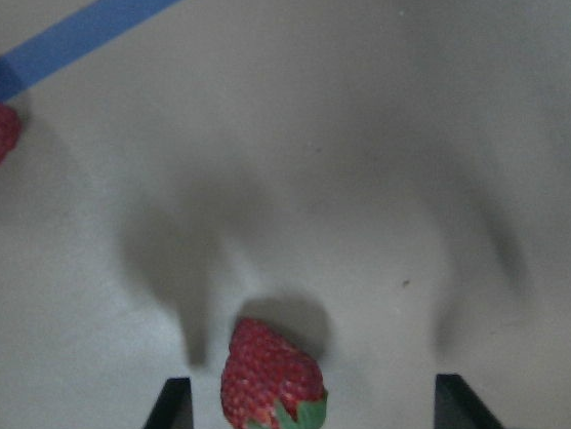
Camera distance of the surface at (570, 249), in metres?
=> 0.15 m.
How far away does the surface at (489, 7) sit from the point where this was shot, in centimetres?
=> 13 cm.
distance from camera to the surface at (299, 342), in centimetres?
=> 16 cm.
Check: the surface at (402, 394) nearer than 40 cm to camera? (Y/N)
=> Y.
